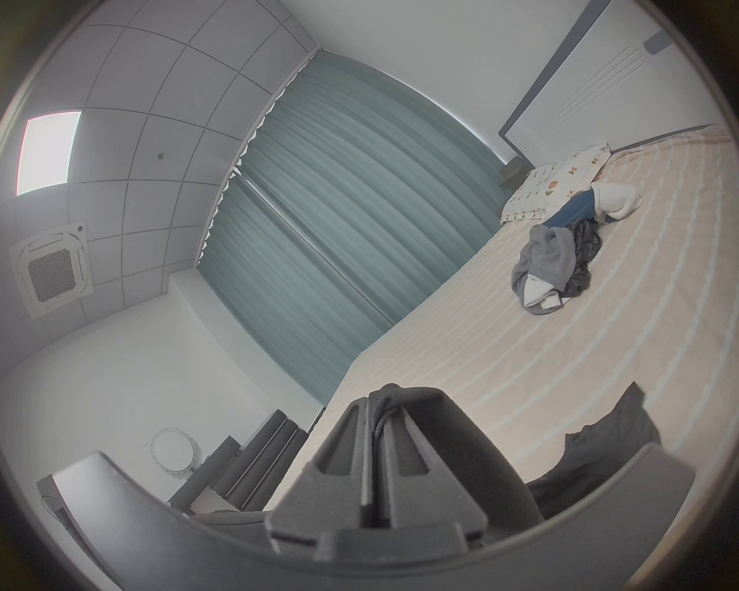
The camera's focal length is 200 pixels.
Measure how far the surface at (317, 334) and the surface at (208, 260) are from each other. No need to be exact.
199 cm.
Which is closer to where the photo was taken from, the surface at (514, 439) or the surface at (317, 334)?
The surface at (514, 439).
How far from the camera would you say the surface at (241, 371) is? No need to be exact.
211 cm.
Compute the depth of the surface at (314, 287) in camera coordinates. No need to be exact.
202 cm.
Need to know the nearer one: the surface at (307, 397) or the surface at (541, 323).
The surface at (541, 323).
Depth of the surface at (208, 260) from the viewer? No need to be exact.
239 cm.
